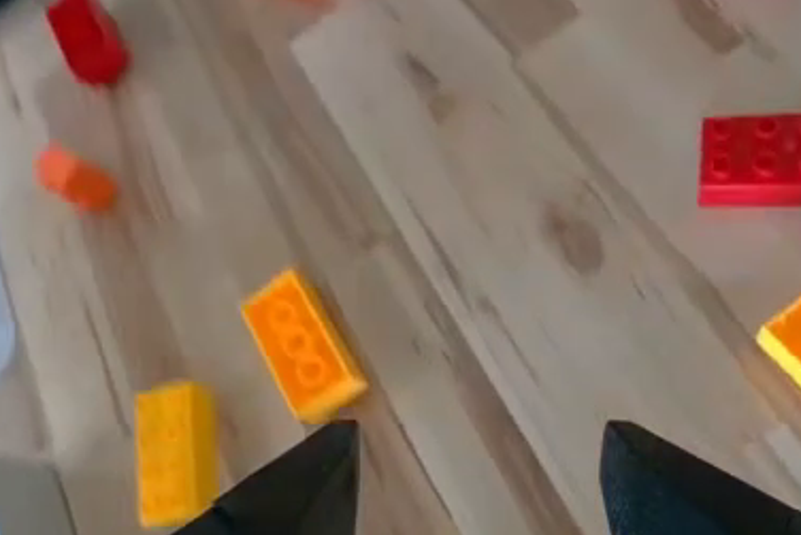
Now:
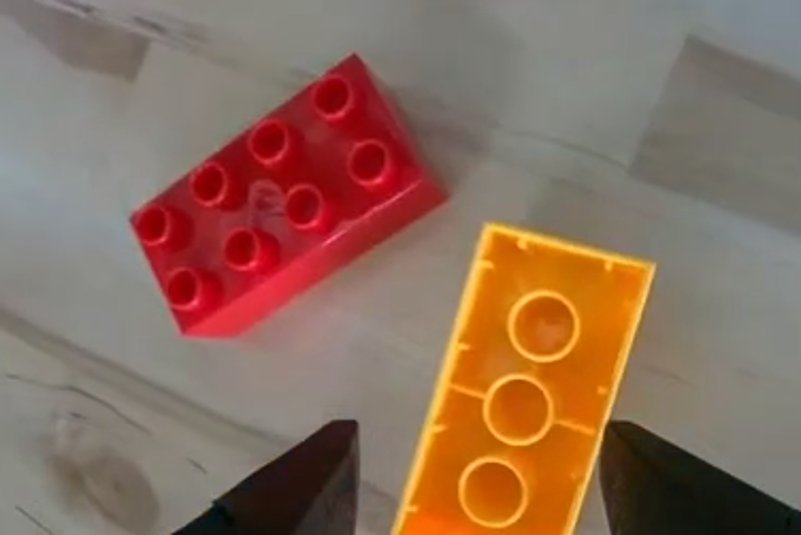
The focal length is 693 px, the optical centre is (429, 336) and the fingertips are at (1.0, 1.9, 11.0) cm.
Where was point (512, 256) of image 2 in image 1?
out of view
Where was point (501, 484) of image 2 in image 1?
out of view
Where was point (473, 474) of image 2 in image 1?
out of view
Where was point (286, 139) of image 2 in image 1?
out of view
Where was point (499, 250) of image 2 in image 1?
out of view
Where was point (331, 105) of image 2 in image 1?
out of view
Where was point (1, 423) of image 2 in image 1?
[527, 180]
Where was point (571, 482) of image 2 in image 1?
out of view
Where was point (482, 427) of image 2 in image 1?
out of view
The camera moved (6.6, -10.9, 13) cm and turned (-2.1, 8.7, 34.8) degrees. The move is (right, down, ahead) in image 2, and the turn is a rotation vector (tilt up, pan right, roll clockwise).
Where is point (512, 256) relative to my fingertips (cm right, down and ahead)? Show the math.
In image 1: out of view, so can't triangulate
Estimated depth ≈ 13.2 cm
Right of the camera = (x - centre x) × depth / focal length = (512 - 429) × 13.2 / 693 = 1.6 cm
Down from the camera = (y - centre y) × depth / focal length = (256 - 336) × 13.2 / 693 = -1.5 cm
From the fingertips = (right, down, depth) - fingertips = (1.6, -1.5, 13.2) - (1.0, 1.9, 11.0) = (0.6, -3.4, 2.2) cm
Between the fingers? no
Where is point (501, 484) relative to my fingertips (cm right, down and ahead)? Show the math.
In image 1: out of view, so can't triangulate
Estimated depth ≈ 13.0 cm
Right of the camera = (x - centre x) × depth / focal length = (501 - 429) × 13.0 / 693 = 1.4 cm
Down from the camera = (y - centre y) × depth / focal length = (484 - 336) × 13.0 / 693 = 2.8 cm
From the fingertips = (right, down, depth) - fingertips = (1.4, 2.8, 13.0) - (1.0, 1.9, 11.0) = (0.4, 0.9, 2.0) cm
Between the fingers? no
